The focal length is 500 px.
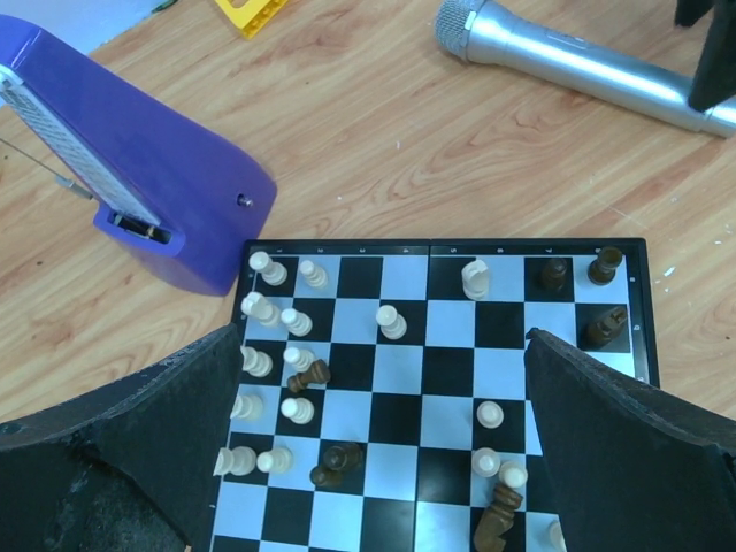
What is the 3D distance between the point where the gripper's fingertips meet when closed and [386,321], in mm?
158

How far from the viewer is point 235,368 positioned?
5.68 inches

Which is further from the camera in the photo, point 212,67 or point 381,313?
point 212,67

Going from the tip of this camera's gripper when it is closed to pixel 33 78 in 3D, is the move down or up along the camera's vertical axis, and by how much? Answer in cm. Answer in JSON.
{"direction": "up", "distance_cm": 11.1}

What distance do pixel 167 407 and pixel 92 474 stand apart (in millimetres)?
25

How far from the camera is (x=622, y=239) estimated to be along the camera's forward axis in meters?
0.323

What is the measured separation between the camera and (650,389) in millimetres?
98

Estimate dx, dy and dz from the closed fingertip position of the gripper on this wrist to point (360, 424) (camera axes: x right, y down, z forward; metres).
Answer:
(-0.009, 0.076, 0.168)

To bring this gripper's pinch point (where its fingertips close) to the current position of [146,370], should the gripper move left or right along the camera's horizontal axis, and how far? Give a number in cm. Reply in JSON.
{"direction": "left", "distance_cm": 5.2}

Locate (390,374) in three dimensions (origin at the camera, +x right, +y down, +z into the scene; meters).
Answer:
(0.015, 0.064, 0.324)

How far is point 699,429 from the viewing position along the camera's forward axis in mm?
76

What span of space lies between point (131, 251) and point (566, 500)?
1.115 feet

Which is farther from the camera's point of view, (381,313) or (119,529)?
(381,313)

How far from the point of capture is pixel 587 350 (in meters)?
0.303

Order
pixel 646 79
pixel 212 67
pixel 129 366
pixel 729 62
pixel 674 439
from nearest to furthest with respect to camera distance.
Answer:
pixel 674 439
pixel 729 62
pixel 646 79
pixel 129 366
pixel 212 67

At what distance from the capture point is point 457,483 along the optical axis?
0.293m

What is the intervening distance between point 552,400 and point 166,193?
271mm

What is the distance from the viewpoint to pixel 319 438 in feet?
1.051

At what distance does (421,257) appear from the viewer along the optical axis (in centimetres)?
34.8

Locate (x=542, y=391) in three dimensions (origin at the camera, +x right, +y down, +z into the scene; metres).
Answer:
(0.047, 0.031, 0.131)

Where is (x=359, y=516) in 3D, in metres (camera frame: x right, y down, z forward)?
(-0.005, 0.146, 0.299)

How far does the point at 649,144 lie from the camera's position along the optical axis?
35.5cm

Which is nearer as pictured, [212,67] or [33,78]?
[33,78]

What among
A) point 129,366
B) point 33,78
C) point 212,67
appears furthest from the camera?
point 212,67

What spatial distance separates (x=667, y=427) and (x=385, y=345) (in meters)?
0.258

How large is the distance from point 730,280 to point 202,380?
33.6cm

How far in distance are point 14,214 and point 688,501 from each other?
55.2cm
